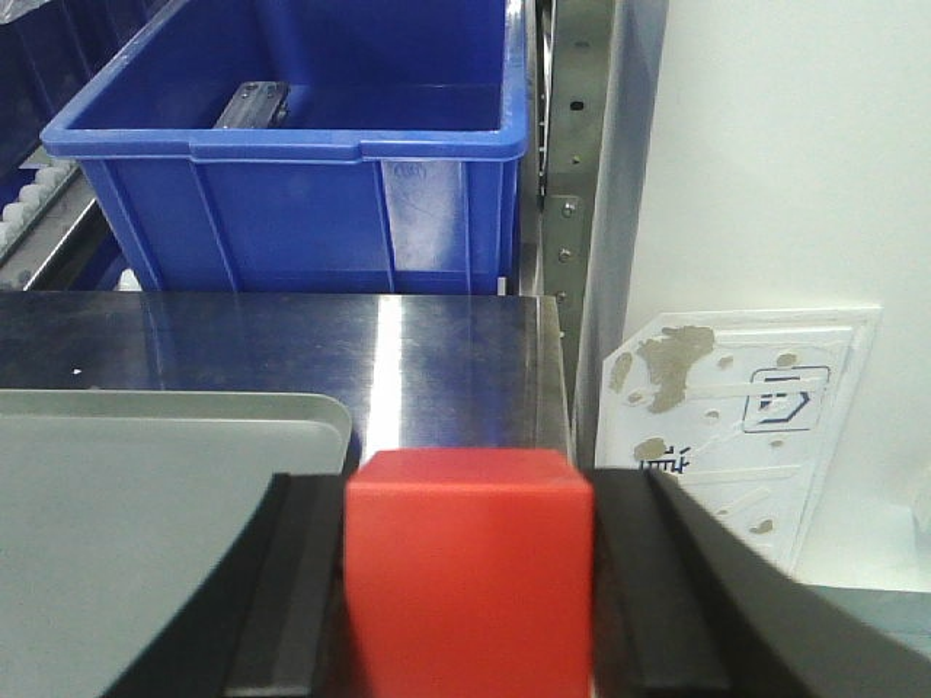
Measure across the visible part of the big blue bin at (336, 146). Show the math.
Real size ~ 33.8 cm
Endpoints: (47, 146), (524, 146)
Apparent size = 524 - 47 = 477 px
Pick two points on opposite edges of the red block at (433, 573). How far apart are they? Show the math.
Real size ~ 3.2 cm
Endpoints: (345, 573), (591, 573)
Apparent size = 591 - 345 = 246 px
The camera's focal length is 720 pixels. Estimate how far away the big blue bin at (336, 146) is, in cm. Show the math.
Distance from the camera = focal length * real size / apparent size = 720 * 33.8 / 477 = 51.0 cm
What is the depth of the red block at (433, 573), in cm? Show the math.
Distance from the camera = focal length * real size / apparent size = 720 * 3.2 / 246 = 9.4 cm
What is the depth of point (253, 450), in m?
0.45
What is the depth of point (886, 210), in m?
0.77
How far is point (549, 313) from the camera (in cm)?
56.7
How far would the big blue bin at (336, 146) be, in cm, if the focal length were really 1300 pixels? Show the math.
Distance from the camera = focal length * real size / apparent size = 1300 * 33.8 / 477 = 92.1 cm
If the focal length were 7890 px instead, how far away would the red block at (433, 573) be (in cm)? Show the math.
Distance from the camera = focal length * real size / apparent size = 7890 * 3.2 / 246 = 102.6 cm
